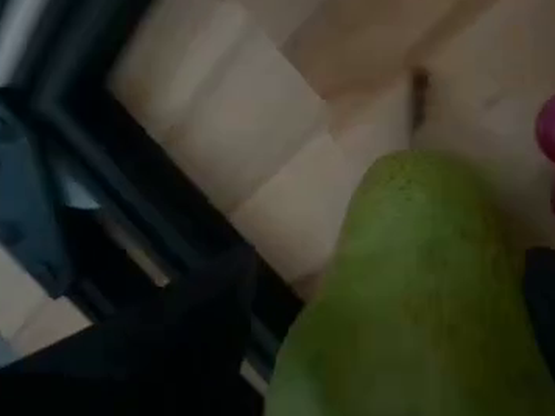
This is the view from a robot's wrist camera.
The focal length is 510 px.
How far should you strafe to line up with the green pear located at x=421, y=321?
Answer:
2 mm to the right, approximately.
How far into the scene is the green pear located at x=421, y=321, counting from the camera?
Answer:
I'd estimate 92 mm.
